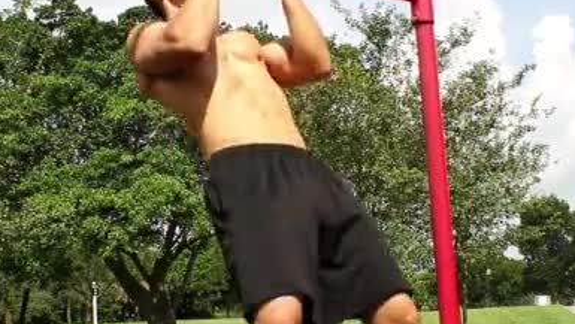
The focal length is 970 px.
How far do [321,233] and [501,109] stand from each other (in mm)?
13522

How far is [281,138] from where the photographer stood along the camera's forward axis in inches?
106

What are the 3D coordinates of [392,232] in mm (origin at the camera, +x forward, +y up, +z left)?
(12891, -922, -1374)

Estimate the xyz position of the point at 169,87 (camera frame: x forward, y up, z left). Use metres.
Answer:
(2.72, 0.21, 0.33)

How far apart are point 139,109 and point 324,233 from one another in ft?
69.6

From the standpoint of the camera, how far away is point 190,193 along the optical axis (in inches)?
892

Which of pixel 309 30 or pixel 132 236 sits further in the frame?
pixel 132 236

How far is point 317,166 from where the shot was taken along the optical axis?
267 cm

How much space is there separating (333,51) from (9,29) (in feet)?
22.5

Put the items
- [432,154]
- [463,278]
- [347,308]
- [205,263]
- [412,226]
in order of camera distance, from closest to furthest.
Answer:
[347,308], [432,154], [412,226], [463,278], [205,263]

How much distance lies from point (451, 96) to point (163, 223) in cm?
1143

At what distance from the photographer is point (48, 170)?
76.0 feet

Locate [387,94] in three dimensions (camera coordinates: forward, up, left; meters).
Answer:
(13.58, 0.94, -1.39)

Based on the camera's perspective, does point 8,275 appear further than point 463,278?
Yes

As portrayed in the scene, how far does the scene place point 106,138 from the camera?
2420 centimetres

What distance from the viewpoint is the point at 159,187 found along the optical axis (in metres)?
22.3

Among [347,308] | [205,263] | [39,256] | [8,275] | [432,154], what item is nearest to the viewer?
[347,308]

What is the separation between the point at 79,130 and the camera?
24404 millimetres

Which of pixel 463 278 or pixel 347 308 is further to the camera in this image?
pixel 463 278

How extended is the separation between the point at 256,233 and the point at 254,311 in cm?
19

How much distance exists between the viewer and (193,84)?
270cm

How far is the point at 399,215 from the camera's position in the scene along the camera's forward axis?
13508mm

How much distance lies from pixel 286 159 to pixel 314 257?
0.30 meters
